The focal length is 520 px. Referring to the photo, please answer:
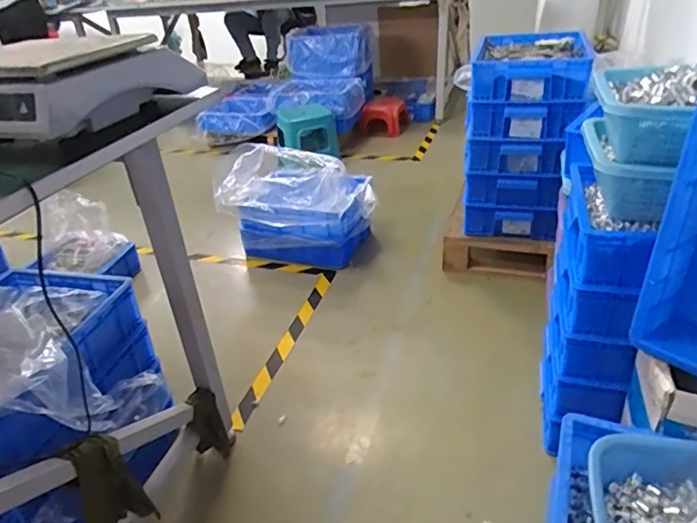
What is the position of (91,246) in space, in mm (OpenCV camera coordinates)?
(-882, -52, 1751)

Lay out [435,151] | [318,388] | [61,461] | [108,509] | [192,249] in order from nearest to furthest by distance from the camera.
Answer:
[61,461] → [108,509] → [318,388] → [192,249] → [435,151]

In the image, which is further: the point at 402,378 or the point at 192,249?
the point at 192,249

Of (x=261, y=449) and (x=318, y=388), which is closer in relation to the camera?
(x=261, y=449)

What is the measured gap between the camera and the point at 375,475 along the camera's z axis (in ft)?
3.567

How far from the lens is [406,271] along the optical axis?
5.617 ft

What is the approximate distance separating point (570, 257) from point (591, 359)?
19.0 centimetres

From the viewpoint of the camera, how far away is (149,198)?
891mm

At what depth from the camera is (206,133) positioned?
2.766 metres

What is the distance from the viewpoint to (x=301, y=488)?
1.060m

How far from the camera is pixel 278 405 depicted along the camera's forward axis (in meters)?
1.268

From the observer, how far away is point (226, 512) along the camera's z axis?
1.011 m

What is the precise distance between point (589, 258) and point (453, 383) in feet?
2.329

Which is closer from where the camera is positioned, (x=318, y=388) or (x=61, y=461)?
(x=61, y=461)

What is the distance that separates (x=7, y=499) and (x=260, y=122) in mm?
2284

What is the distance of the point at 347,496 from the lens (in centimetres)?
104.5

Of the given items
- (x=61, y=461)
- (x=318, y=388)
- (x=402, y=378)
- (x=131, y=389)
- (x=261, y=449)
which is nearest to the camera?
(x=61, y=461)

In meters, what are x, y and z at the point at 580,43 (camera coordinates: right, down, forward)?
(0.666, -0.628, 1.533)

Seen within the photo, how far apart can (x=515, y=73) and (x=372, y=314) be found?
2.492 ft

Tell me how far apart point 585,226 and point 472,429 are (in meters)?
0.736

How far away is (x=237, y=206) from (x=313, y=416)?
0.821m

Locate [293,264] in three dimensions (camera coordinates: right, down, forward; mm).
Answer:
(-200, 9, 1863)

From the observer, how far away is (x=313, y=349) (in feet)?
4.724
